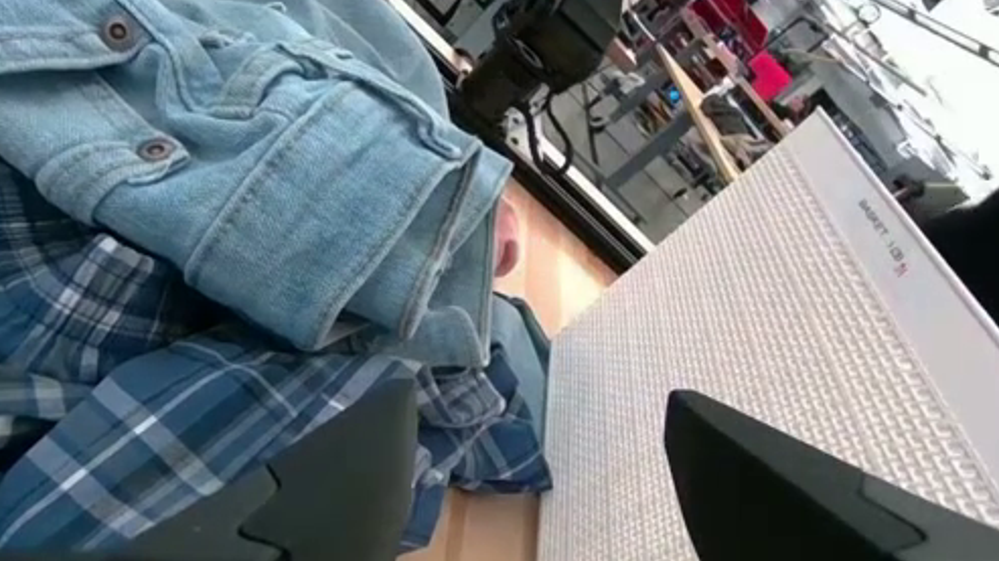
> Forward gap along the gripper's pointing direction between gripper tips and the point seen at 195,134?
~8.0 centimeters
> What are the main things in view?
Clothes, a white basket, gripper fingers, a black device, a cluttered workspace
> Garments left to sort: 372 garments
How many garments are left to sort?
There are 372 garments left to sort.
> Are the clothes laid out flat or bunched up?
Bunched up
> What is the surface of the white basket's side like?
It has a raised, woven-looking texture.
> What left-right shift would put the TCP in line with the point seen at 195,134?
left 8.4 centimeters
